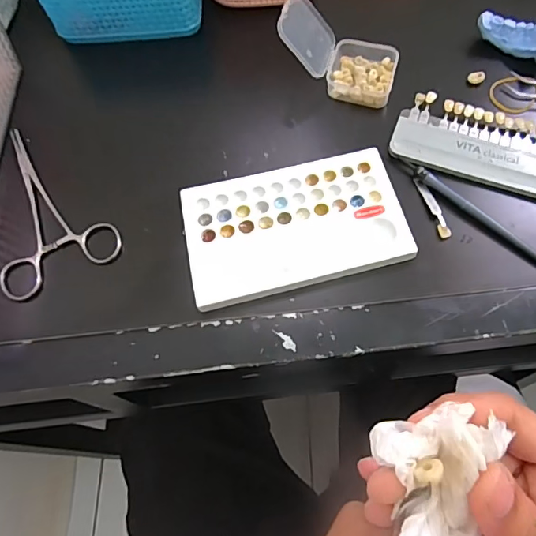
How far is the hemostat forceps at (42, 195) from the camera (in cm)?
34.4
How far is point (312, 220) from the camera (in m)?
0.33
